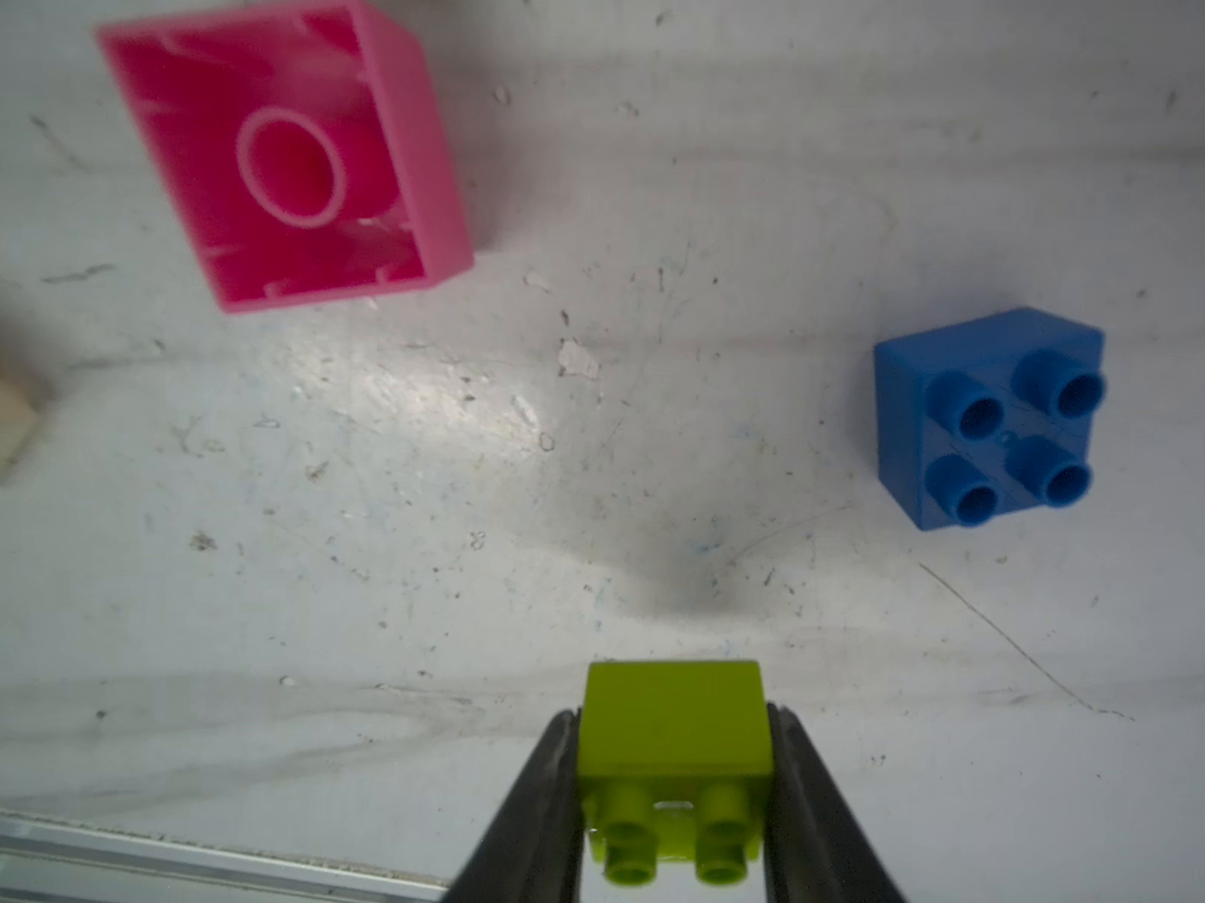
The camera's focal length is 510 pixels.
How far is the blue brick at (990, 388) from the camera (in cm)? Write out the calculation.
True span ≈ 3.6 cm
Opposite edges: (987, 317), (996, 515)
Apparent span = √((996 − 987)² + (515 − 317)²) = 198 px
Depth = focal length × true span ÷ apparent span = 510 × 3.6 ÷ 198 = 9.3 cm
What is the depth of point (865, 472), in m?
0.115
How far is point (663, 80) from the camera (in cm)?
8.3
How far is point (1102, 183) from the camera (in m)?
0.093
